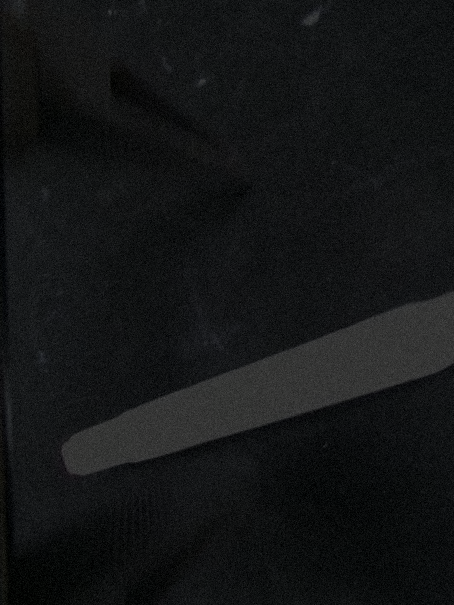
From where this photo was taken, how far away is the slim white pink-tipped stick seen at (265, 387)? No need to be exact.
12 centimetres
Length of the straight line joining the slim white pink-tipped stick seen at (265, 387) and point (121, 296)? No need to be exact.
6 centimetres
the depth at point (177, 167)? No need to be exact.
10 centimetres
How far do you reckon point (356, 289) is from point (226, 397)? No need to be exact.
5 centimetres
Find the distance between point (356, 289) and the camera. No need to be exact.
11 centimetres
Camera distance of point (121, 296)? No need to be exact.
14 centimetres
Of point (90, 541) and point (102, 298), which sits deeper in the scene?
point (102, 298)
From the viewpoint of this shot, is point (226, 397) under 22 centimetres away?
yes
